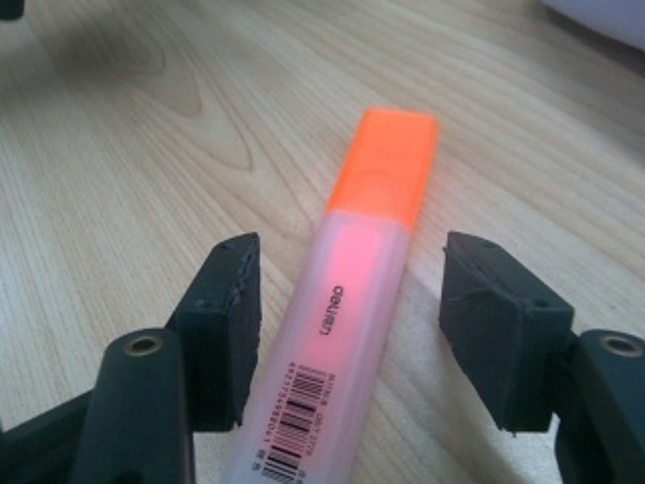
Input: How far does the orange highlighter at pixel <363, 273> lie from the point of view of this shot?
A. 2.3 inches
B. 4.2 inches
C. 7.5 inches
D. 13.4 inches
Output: B. 4.2 inches
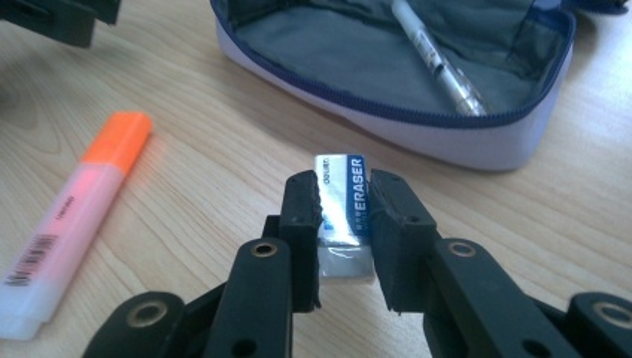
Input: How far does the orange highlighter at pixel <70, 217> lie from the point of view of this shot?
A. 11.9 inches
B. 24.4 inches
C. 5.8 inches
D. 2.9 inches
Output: C. 5.8 inches
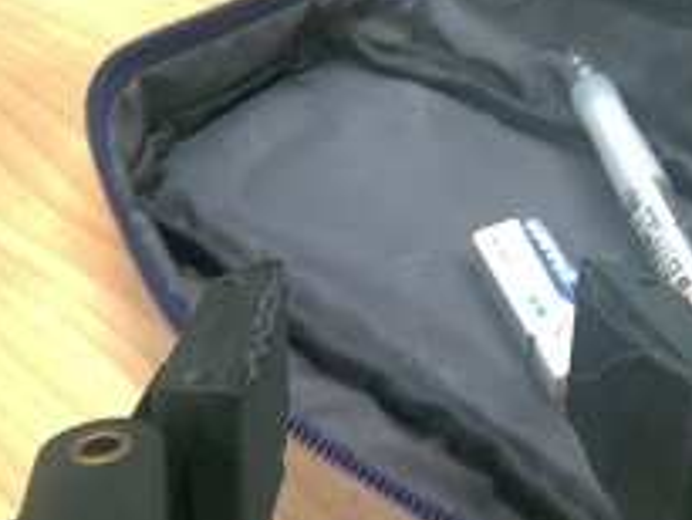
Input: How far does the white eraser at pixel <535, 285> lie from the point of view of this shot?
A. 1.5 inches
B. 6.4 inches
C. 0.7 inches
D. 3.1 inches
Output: B. 6.4 inches
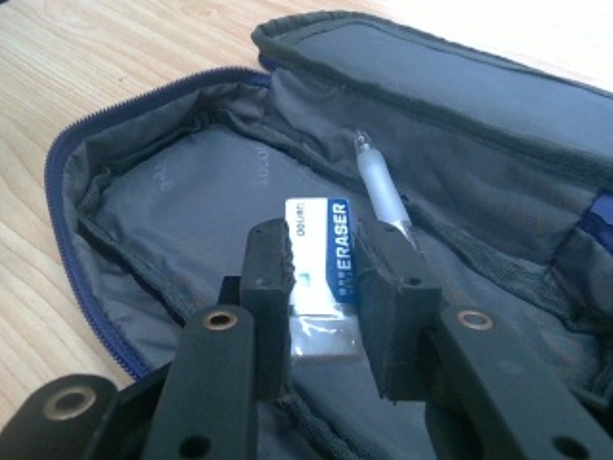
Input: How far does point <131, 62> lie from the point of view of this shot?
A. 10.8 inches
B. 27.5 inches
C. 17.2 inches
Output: A. 10.8 inches
